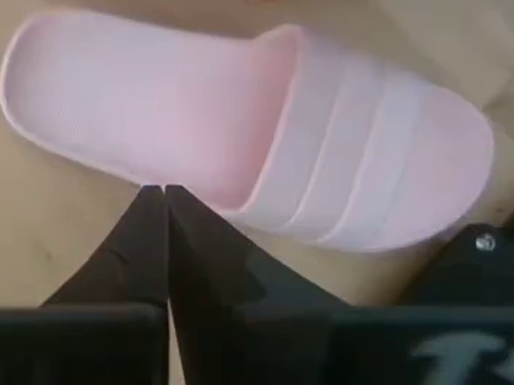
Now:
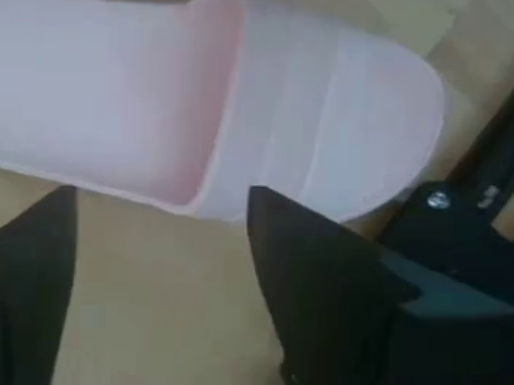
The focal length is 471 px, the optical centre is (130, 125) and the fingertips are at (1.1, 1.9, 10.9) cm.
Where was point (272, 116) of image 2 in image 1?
[320, 143]
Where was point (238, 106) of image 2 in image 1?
[290, 130]
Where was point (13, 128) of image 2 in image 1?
[100, 131]
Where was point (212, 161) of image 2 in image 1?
[261, 176]
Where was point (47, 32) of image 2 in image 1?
[134, 55]
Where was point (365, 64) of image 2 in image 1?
[413, 104]
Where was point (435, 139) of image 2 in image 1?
[482, 185]
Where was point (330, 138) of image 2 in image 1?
[374, 168]
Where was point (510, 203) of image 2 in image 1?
out of view
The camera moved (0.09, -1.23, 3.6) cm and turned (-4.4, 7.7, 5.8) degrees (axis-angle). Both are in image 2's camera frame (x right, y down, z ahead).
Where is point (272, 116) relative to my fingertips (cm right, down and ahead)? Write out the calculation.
In image 1: (320, 143)
Lens distortion: small
Corrected for the turn = (320, 143) rotated by (4.4, -7.7, -5.8) degrees = (249, 91)
Parallax in y = 91 - 116 = -25 px
Pixels from centre = 91 - 125 = -34 px
Depth = (focal length × move down - pixels from centre × move ahead) / parallax = (471 × (-1.23) - (-34) × 3.6) / (-25) = (-579.33 - (-122.4)) / (-25) = -456.93 / (-25) = 18.3 cm
Right of the camera = (x - centre x) × depth / focal length = (272 - 130) × 18.3 / 471 = 5.5 cm
Down from the camera = (y - centre y) × depth / focal length = (116 - 125) × 18.3 / 471 = -0.3 cm
Offset = (right, down, depth) - fingertips = (5.5, -0.3, 18.3) - (1.1, 1.9, 10.9) = (4.4, -2.2, 7.4) cm
Between the fingers? no
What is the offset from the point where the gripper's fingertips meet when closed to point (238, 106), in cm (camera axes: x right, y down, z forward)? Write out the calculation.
In image 1: (290, 130)
Lens distortion: small
Corrected for the turn = (290, 130) rotated by (4.4, -7.7, -5.8) degrees = (220, 82)
Parallax in y = 82 - 106 = -24 px
Pixels from centre = 82 - 125 = -43 px
Depth = (focal length × move down - pixels from centre × move ahead) / parallax = (471 × (-1.23) - (-43) × 3.6) / (-24) = (-579.33 - (-154.8)) / (-24) = -424.53 / (-24) = 17.7 cm
Right of the camera = (x - centre x) × depth / focal length = (238 - 130) × 17.7 / 471 = 4.1 cm
Down from the camera = (y - centre y) × depth / focal length = (106 - 125) × 17.7 / 471 = -0.7 cm
Offset = (right, down, depth) - fingertips = (4.1, -0.7, 17.7) - (1.1, 1.9, 10.9) = (3.0, -2.6, 6.8) cm
Between the fingers? no
